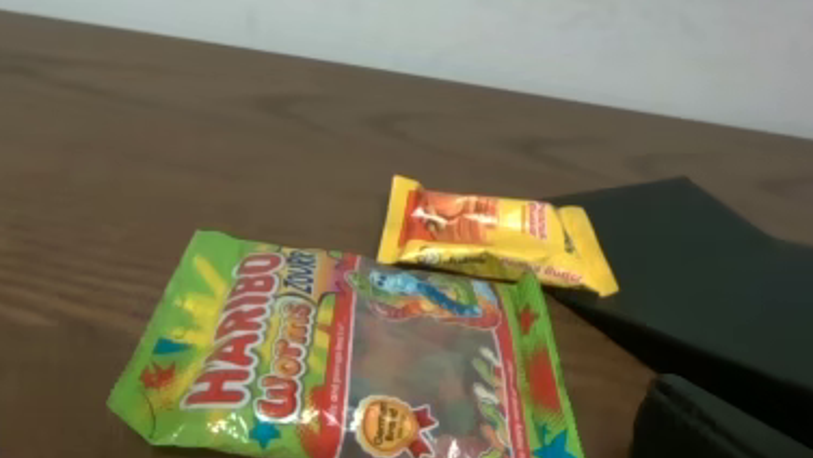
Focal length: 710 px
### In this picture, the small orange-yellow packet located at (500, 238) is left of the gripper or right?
right

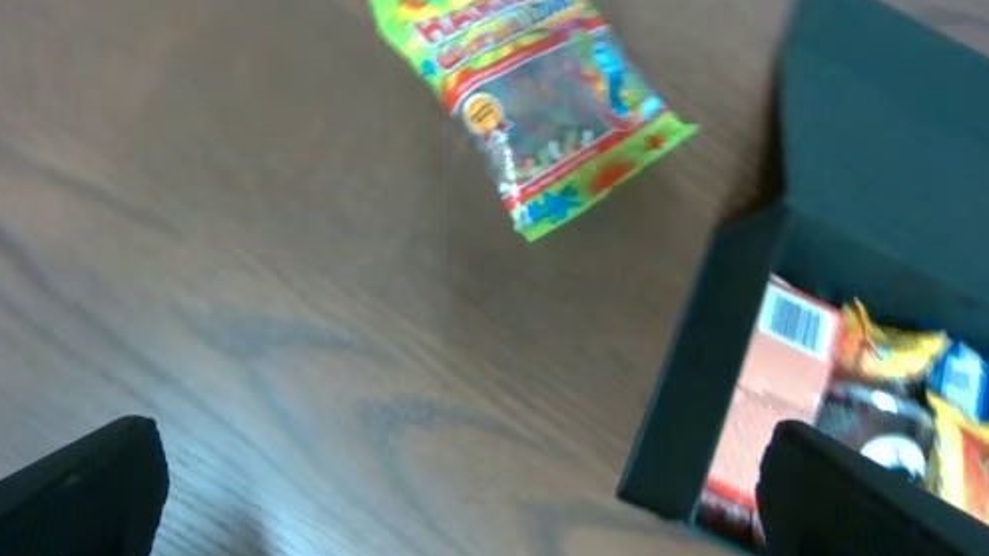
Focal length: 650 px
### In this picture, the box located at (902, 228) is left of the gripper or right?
right

